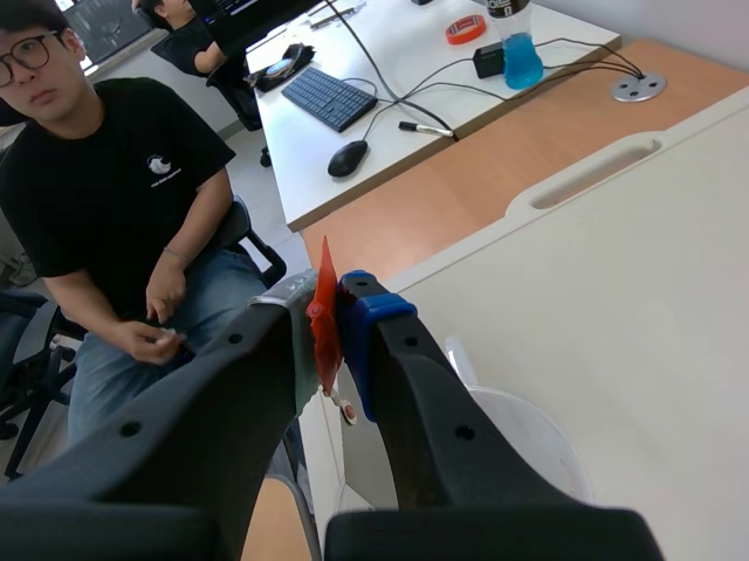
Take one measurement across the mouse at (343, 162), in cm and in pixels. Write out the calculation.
Real size ≈ 9.8 cm
Edges: (331, 175), (365, 141)
Size in the image = √((365 - 331)² + (175 - 141)²) = 48 px
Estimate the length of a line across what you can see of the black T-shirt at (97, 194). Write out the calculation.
Real size ≈ 48.7 cm
Edges: (51, 276), (161, 84)
Size in the image = √((161 - 51)² + (276 - 84)²) = 221 px
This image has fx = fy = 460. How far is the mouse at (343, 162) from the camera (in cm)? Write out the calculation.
Distance from the camera = focal length × real size / size in the image = 460 × 9.8 / 48 = 93.9 cm
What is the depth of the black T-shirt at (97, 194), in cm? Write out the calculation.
Distance from the camera = focal length × real size / size in the image = 460 × 48.7 / 221 = 101.4 cm
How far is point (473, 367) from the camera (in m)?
0.289
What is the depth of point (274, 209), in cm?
229.4
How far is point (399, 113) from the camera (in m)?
0.945
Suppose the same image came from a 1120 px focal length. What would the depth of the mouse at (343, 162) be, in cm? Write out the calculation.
Distance from the camera = focal length × real size / size in the image = 1120 × 9.8 / 48 = 228.7 cm
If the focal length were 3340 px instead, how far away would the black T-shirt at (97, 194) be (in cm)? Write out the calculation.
Distance from the camera = focal length × real size / size in the image = 3340 × 48.7 / 221 = 736.0 cm
